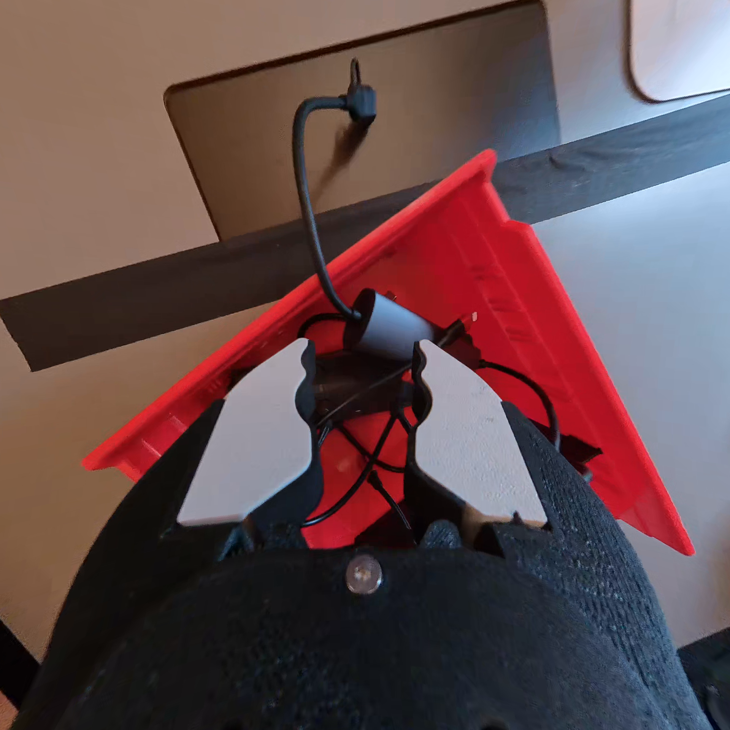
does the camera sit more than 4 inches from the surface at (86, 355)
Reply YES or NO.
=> YES
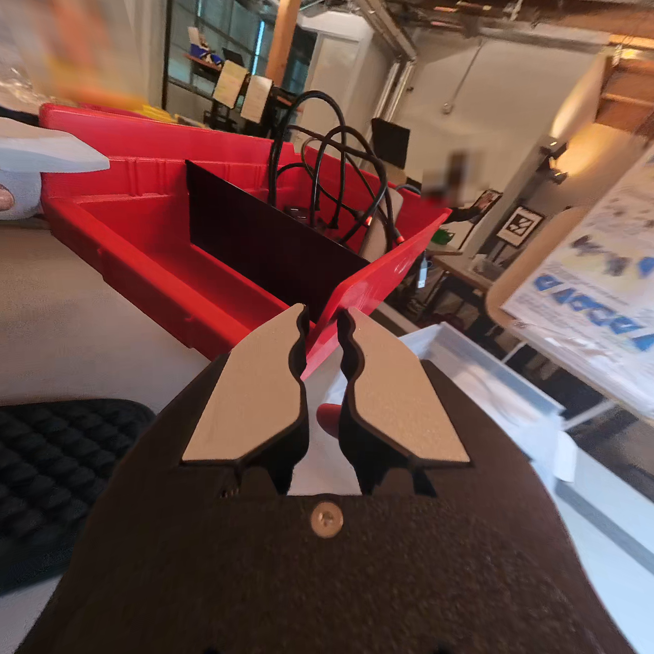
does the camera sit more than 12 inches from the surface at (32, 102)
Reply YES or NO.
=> YES
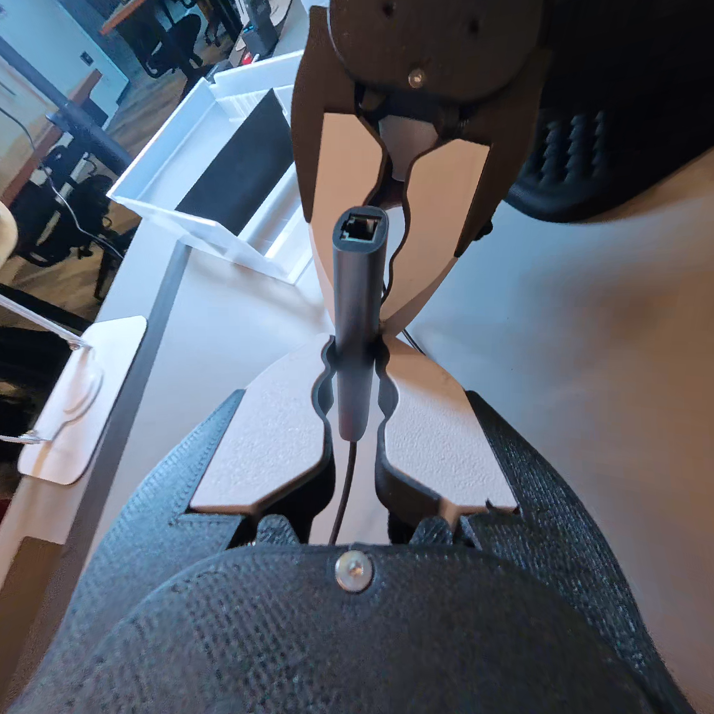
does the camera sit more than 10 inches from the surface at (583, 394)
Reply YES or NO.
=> NO
